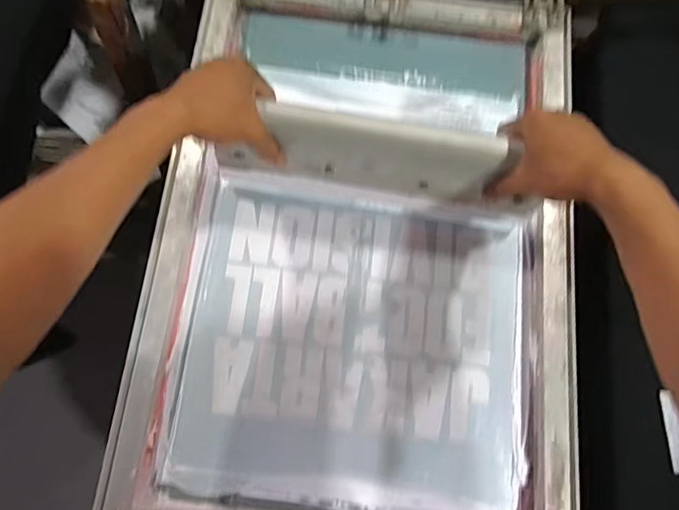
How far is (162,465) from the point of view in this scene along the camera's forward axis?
0.50 meters

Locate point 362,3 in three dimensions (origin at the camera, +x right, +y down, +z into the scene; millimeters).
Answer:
(28, -323, 614)

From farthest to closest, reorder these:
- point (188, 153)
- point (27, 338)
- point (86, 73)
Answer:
point (86, 73) → point (188, 153) → point (27, 338)

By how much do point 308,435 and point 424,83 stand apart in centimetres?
44.7

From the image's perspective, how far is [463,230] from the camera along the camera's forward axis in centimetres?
58.2

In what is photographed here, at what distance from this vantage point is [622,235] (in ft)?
1.22

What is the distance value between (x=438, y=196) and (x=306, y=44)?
10.69 inches

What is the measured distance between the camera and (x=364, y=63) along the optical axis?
24.51 inches

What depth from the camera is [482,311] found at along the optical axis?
1.836 feet

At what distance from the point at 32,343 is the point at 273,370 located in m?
0.26

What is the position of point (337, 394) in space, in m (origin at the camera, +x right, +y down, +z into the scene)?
(-0.003, 0.149, 0.531)

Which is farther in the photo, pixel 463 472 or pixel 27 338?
pixel 463 472

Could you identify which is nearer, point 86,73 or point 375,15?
point 375,15

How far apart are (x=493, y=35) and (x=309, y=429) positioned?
525 mm

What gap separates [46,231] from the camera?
0.31 m

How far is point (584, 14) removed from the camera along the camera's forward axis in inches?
25.87

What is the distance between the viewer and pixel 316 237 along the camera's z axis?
22.36 inches

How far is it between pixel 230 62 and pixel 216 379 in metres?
0.32

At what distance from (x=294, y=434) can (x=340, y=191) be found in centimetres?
27.7

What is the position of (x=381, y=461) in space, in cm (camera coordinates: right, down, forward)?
(4.2, 21.2, 51.6)

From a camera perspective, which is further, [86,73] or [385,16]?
[86,73]

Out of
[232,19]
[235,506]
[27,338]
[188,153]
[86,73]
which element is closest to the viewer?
[27,338]

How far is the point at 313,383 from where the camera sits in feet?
1.75
